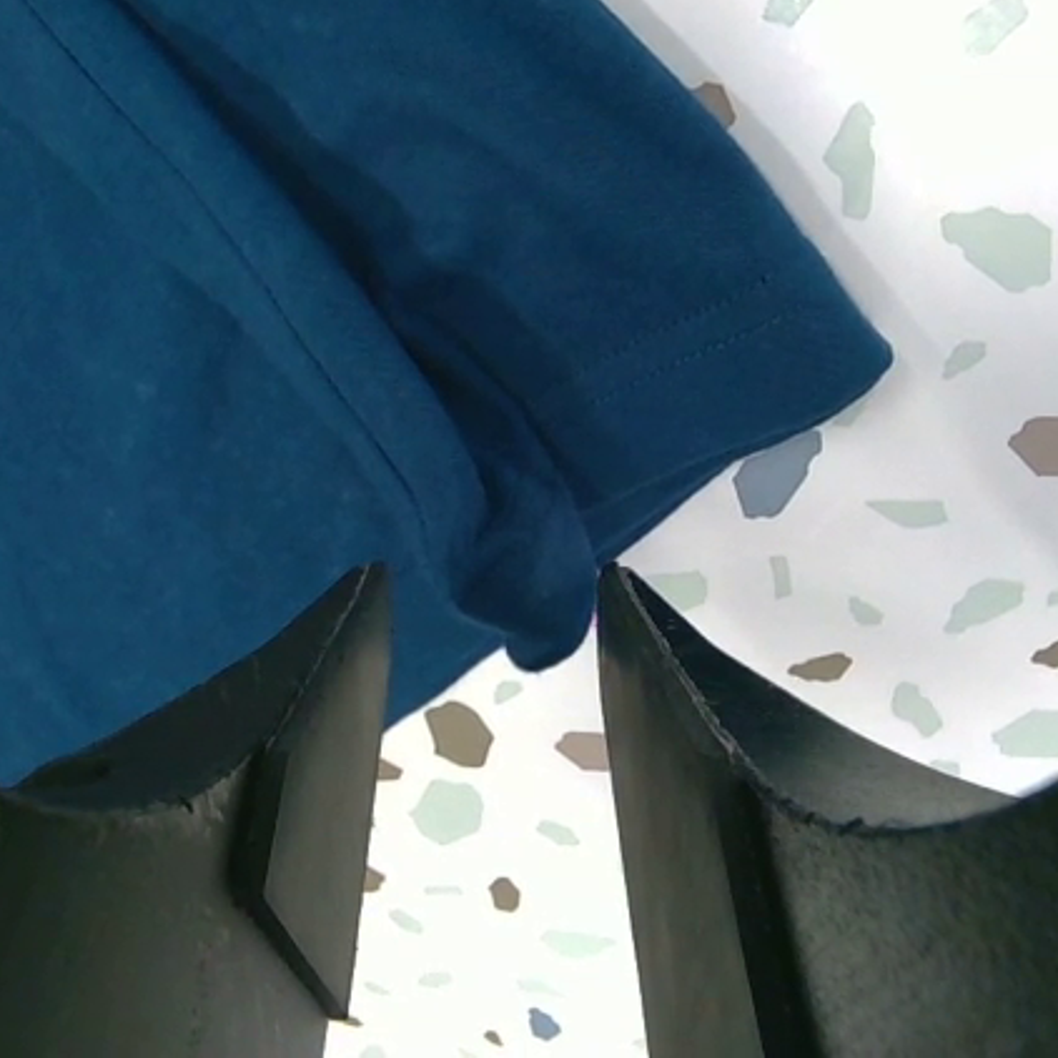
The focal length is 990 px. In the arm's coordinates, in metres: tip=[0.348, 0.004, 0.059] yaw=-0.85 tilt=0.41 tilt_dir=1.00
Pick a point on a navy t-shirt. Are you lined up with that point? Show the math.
Navy t-shirt: pixel (53, 231)
Going straight down, the gripper lands at: (514, 476)
Error right in the image: about -0.088 m
Error up in the image: about 0.039 m
Image right, in the arm's axes = (cos(yaw), sin(yaw)) = (cos(-0.85), sin(-0.85)) = (0.660, -0.751)
Image up, in the arm's axes = (-sin(yaw), cos(yaw)) = (0.751, 0.660)
Move = error right * image right + error up * image up = -0.088 * (0.660, -0.751) + 0.039 * (0.751, 0.660) = (-0.029, 0.092) m
New position = tip + move = (0.348, 0.004) + (-0.029, 0.092) = (0.319, 0.096) m
Length of the move = sqrt((-0.029)^2 + 0.092^2) = 0.096 m
Lined up (within 0.02 m)? 0.096 >= 0.02, so no
